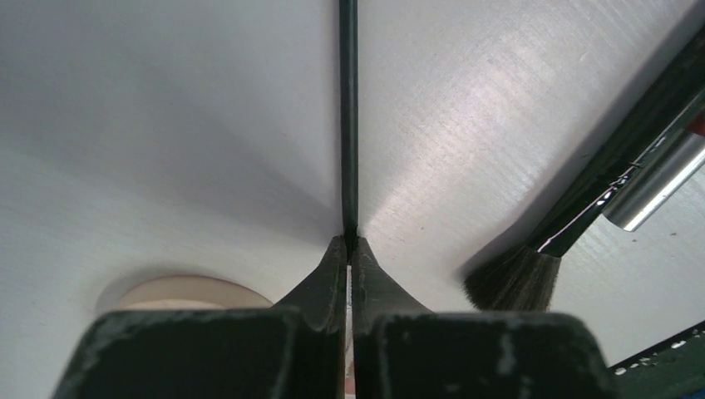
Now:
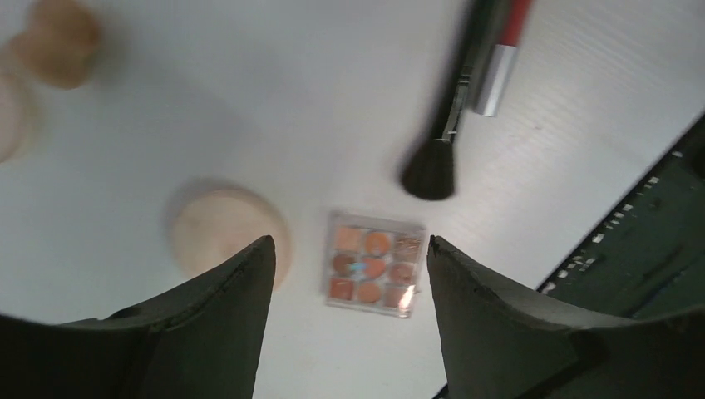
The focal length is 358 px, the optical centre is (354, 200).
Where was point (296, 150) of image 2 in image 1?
[317, 237]
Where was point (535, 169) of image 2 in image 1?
[645, 279]
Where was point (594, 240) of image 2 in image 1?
[673, 346]
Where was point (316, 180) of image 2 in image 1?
hidden
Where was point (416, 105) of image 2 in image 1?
[524, 195]
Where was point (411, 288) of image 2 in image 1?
hidden
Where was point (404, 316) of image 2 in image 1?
out of view
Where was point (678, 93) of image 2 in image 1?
out of view
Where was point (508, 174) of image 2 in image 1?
[608, 283]
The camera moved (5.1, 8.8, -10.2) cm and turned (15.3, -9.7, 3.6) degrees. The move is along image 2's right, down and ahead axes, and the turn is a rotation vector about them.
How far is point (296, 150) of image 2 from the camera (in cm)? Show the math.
In image 1: (317, 237)
Lens distortion: small
With the camera's turn undone = (317, 237) rotated by (-15.3, 9.7, -3.6) degrees = (383, 339)
Parallax in y = 339 - 150 = 189 px
Pixels from centre = 339 - 200 = 139 px
Depth = (focal length * move down - pixels from centre * move ahead) / parallax = (358 * 8.8 - 139 * (-10.2)) / 189 = (3150.4 - (-1417.8)) / 189 = 4568.2 / 189 = 24.2 cm
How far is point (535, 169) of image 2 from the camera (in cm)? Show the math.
In image 1: (645, 279)
Lens distortion: small
With the camera's turn undone = (645, 279) rotated by (-15.3, 9.7, -3.6) degrees = (815, 388)
Parallax in x = 815 - 535 = 280 px
Pixels from centre = 815 - 354 = 461 px
Depth = (focal length * move right - pixels from centre * move ahead) / parallax = (358 * 5.1 - 461 * (-10.2)) / 280 = (1825.8 - (-4702.2)) / 280 = 6528 / 280 = 23.3 cm
